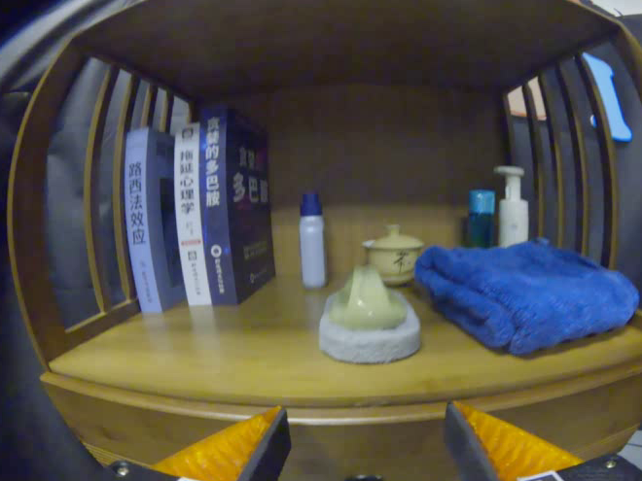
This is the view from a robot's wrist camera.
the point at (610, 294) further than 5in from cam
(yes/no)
Yes.
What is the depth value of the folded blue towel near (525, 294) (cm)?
It's about 17.6cm away.
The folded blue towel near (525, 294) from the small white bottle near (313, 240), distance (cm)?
That's roughly 27.2cm.
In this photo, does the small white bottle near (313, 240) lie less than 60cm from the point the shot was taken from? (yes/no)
Yes.
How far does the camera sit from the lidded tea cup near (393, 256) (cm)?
About 37.6cm from the camera.
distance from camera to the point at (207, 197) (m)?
Roughly 0.350m from the viewpoint.
